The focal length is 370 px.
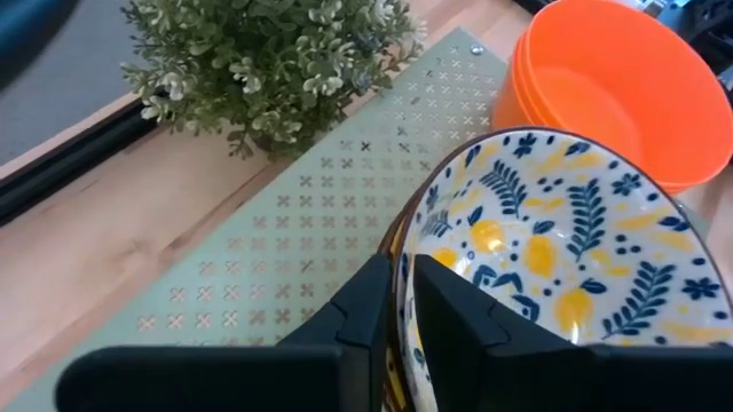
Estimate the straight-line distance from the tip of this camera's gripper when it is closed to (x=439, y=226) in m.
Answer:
0.040

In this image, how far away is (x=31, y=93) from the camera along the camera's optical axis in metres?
0.321

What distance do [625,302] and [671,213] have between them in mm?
38

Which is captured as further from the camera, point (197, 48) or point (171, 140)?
point (171, 140)

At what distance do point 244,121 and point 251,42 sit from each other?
42mm

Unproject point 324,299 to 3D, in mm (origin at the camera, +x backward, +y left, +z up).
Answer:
(-174, 21, -42)

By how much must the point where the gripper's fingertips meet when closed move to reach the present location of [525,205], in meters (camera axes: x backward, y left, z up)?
(-0.043, -0.054, 0.021)

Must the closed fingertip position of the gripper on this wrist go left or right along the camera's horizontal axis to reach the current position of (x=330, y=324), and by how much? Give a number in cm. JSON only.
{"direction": "left", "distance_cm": 1.7}

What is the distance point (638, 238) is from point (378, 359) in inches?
4.87

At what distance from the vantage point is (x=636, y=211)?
13.9 centimetres

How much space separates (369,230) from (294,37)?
10.6 cm

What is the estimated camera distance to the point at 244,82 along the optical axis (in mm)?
200

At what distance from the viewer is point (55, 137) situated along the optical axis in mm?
305

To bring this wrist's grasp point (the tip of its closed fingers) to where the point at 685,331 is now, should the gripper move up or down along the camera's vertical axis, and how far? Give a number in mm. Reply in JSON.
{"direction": "down", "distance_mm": 24}

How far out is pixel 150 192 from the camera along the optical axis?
0.310 metres

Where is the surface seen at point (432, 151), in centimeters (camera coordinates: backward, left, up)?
(-21.7, -3.7, 3.4)

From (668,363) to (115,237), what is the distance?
34.4 centimetres

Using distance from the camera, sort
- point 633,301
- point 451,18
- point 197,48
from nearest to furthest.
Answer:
point 633,301 → point 197,48 → point 451,18

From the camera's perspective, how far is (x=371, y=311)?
7.1 centimetres

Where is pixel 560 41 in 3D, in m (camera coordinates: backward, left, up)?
(-0.220, -0.115, 0.100)

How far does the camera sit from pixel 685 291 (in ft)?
0.429

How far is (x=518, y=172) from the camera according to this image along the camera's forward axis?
143mm

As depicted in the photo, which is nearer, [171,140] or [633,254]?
[633,254]

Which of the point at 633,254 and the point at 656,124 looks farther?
the point at 656,124

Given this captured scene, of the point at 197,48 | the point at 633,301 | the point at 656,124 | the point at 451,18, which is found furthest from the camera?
the point at 451,18

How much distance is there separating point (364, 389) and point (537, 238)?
0.418 feet

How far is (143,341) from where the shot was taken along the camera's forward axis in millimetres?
154
